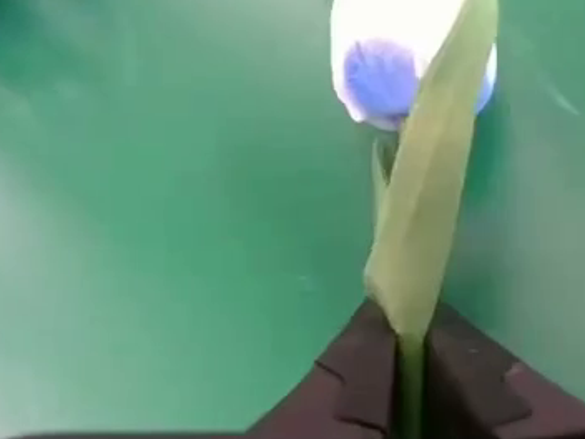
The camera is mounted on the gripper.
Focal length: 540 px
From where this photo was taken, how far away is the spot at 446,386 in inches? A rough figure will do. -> 3
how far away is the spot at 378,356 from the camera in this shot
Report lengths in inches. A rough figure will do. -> 3
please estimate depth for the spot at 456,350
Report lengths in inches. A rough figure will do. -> 3
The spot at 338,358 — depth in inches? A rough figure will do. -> 3
